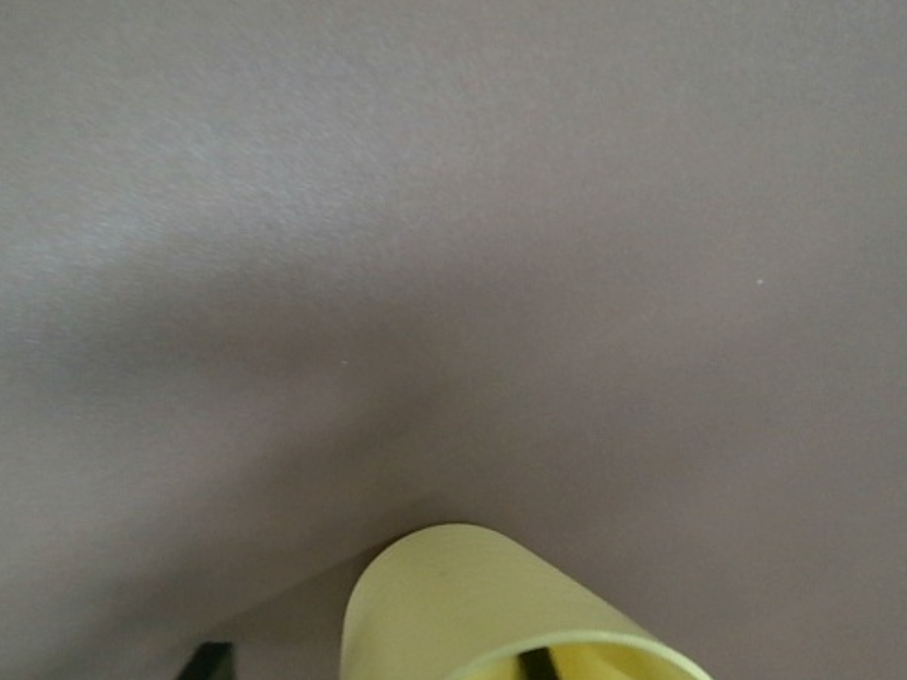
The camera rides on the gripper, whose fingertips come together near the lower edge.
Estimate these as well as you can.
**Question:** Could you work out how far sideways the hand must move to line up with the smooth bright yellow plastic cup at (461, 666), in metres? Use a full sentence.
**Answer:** The lateral shift required before the jaws line up with the smooth bright yellow plastic cup at (461, 666) is 0.017 m to the right.

